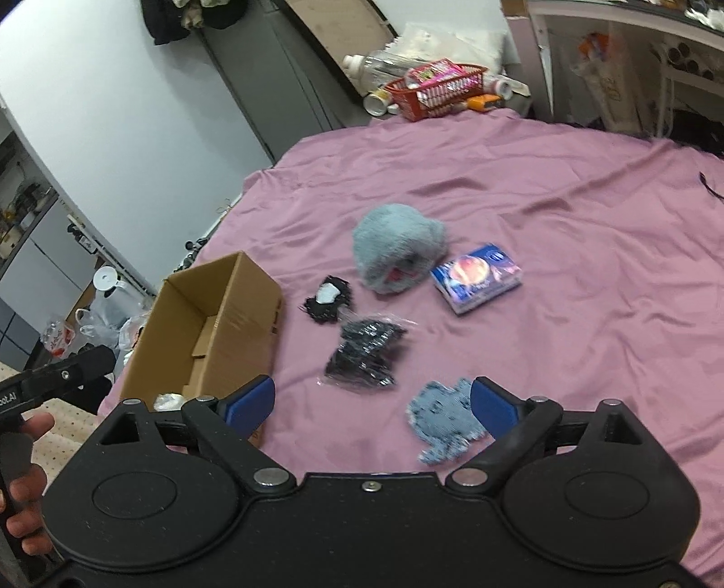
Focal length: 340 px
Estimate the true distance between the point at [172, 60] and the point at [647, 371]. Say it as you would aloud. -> one hundred eighty centimetres
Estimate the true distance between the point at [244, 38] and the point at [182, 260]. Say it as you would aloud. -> one hundred five centimetres
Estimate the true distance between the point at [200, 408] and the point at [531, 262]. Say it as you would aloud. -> thirty-one centimetres
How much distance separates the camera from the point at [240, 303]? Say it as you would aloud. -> thirty-three centimetres
